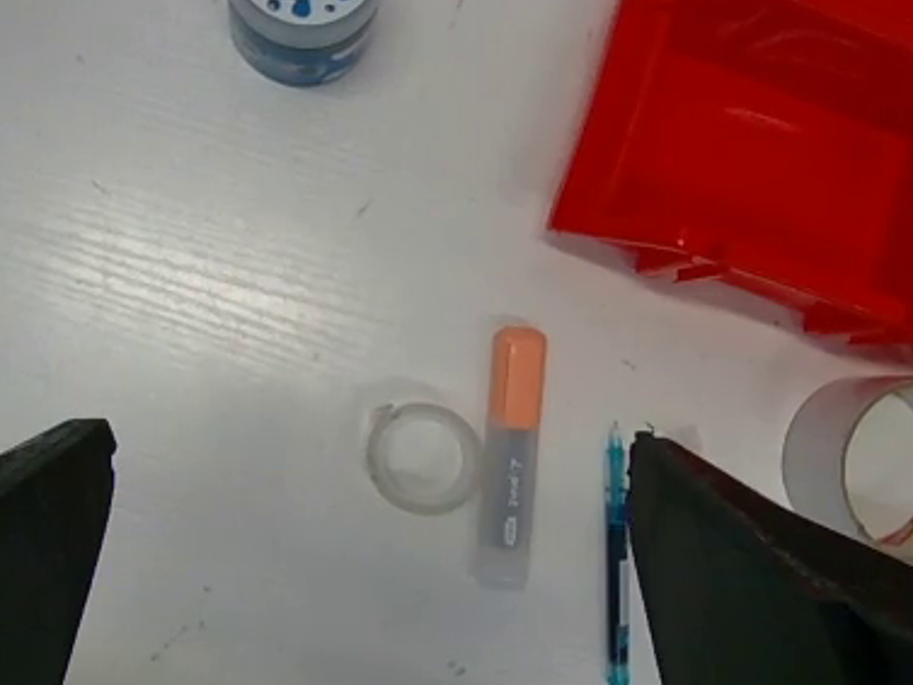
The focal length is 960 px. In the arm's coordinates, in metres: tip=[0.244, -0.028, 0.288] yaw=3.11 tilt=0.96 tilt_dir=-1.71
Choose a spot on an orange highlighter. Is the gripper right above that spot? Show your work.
Orange highlighter: pixel (517, 344)
Where the gripper would land: (289, 423)
Offset right in the picture ≈ 0.100 m
Offset up in the picture ≈ 0.036 m
Picture right, in the arm's axes = (cos(yaw), sin(yaw)) = (cos(3.11), sin(3.11)) = (-1.000, 0.032)
Picture up, in the arm's axes = (-sin(yaw), cos(yaw)) = (-0.032, -1.000)
Move = offset right * picture right + offset up * picture up = 0.100 * (-1.000, 0.032) + 0.036 * (-0.032, -1.000) = (-0.101, -0.033) m
Goal = tip + move = (0.244, -0.028) + (-0.101, -0.033) = (0.143, -0.061) m
Length of the move = sqrt((-0.101)^2 + (-0.033)^2) = 0.106 m
Lined up (within 0.02 m)? 0.106 >= 0.02, so no
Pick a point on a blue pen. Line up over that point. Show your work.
Blue pen: pixel (613, 441)
Where the gripper would land: (289, 423)
Offset right in the picture ≈ 0.150 m
Offset up in the picture ≈ -0.007 m
Picture right, in the arm's axes = (cos(yaw), sin(yaw)) = (cos(3.11), sin(3.11)) = (-1.000, 0.032)
Picture up, in the arm's axes = (-sin(yaw), cos(yaw)) = (-0.032, -1.000)
Move = offset right * picture right + offset up * picture up = 0.150 * (-1.000, 0.032) + (-0.007) * (-0.032, -1.000) = (-0.150, 0.012) m
Goal = tip + move = (0.244, -0.028) + (-0.150, 0.012) = (0.094, -0.016) m
Length of the move = sqrt((-0.150)^2 + 0.012^2) = 0.150 m
Lined up before the move (within 0.02 m)? 0.150 >= 0.02, so no
